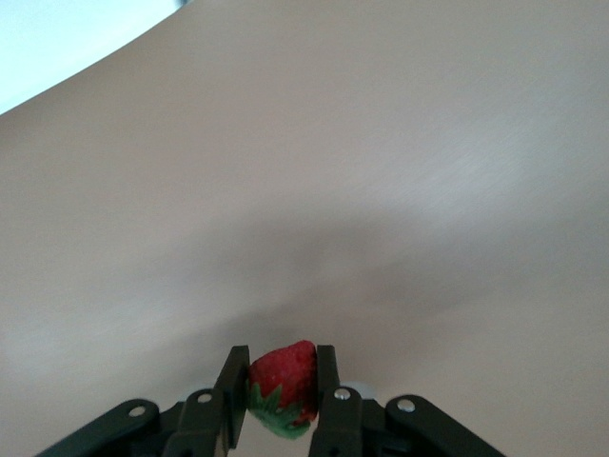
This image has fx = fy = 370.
Which would the camera see as farther away: the spot at x=509, y=20 or the spot at x=142, y=244? Answer: spot at x=142, y=244
Give me the range from the camera to the spot at x=209, y=102. I need it in inches. Roughly is fine. Number only. Answer: 9
what is distance of the spot at x=419, y=170 to the camera
I need it in inches. Roughly is fine. Number only. Answer: 9
What is the range offset of the spot at x=415, y=39 behind the spot at x=401, y=398 (inches)? Roughly is fine. Number only. Answer: 4
How far off is the spot at x=221, y=296 from whoever took this picture (inches)? Roughly is fine. Number only. Answer: 9
need distance the spot at x=415, y=39 to the spot at x=209, y=102
I need it in inches. Roughly is fine. Number only. Answer: 5
